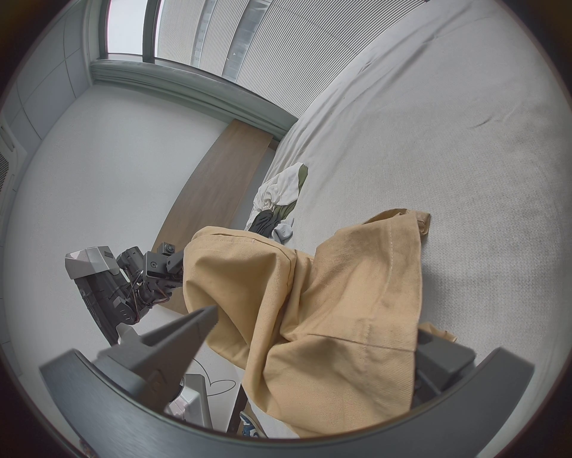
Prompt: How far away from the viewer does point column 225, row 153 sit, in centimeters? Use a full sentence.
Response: Seen from the camera, point column 225, row 153 lies at a depth of 104.2 cm.

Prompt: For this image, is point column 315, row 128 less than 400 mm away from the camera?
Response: nope

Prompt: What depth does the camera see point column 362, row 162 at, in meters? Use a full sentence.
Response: From where the picture was taken, point column 362, row 162 is about 0.228 m away.

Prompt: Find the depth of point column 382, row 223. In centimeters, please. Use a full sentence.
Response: From the lens, point column 382, row 223 is about 10.3 cm away.

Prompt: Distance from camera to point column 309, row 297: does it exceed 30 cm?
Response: nope

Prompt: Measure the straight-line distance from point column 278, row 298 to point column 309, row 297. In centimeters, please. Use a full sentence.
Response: A string stretched from point column 278, row 298 to point column 309, row 297 would measure 3.1 cm.

